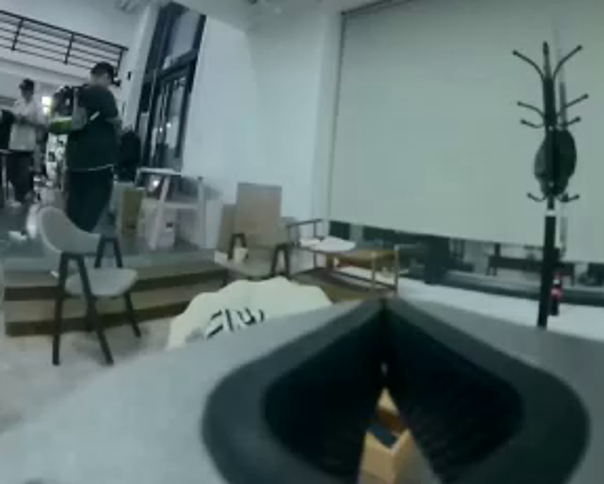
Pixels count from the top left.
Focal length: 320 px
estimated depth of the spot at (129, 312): 208.4 centimetres
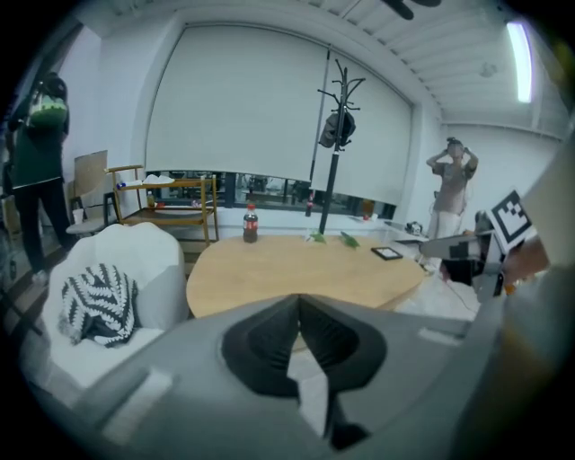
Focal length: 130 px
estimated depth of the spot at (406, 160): 181.4 centimetres
